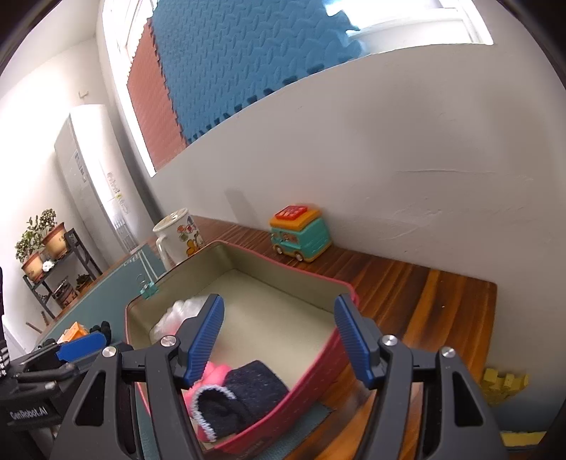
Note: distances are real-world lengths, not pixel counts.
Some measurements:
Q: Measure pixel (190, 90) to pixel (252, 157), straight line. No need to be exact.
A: 295 mm
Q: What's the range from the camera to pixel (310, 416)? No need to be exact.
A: 123 mm
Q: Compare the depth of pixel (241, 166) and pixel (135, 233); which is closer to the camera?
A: pixel (241, 166)
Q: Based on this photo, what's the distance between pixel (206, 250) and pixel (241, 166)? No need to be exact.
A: 161 mm
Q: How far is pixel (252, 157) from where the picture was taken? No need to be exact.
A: 328 mm
